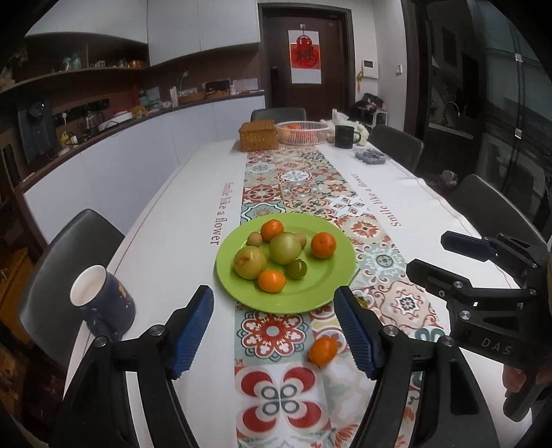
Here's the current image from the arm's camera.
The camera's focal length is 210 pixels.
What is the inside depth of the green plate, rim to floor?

1.6 cm

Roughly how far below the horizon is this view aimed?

36°

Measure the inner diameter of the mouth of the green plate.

19.8 cm

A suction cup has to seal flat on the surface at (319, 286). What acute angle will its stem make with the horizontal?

69°

